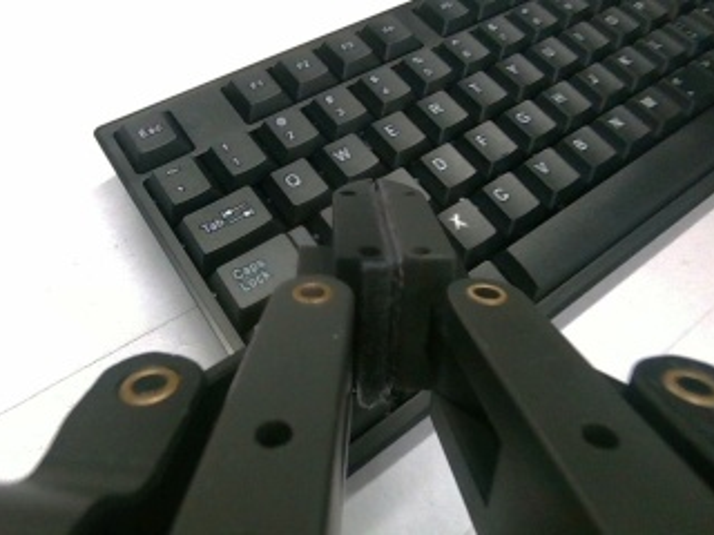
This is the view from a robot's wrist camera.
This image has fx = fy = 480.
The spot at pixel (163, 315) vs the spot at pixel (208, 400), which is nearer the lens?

the spot at pixel (208, 400)

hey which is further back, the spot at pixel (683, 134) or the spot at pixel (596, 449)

the spot at pixel (683, 134)

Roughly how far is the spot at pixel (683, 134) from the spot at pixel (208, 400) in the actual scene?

18.3 centimeters

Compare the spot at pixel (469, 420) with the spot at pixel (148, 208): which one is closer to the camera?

the spot at pixel (469, 420)

